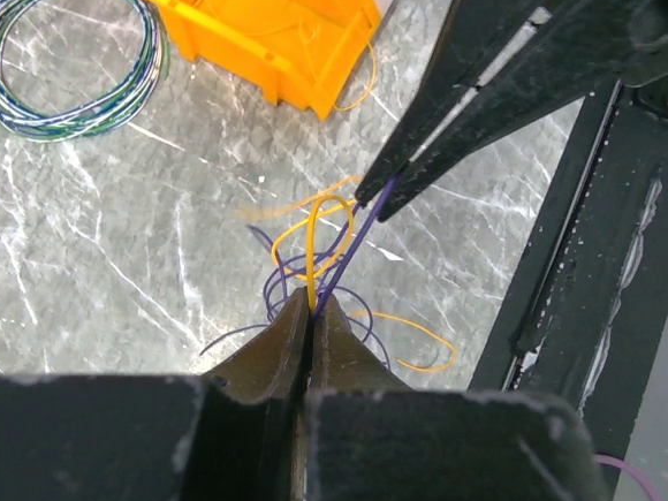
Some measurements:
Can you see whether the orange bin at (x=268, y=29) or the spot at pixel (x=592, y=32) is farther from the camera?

The orange bin at (x=268, y=29)

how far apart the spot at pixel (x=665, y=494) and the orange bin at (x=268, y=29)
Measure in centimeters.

57.4 centimeters

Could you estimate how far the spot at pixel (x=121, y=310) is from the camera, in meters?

0.390 meters

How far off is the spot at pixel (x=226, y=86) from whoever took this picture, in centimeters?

43.2 centimeters

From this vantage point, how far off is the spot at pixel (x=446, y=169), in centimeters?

11.4 centimeters

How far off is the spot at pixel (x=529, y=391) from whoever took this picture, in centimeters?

41.2 centimeters

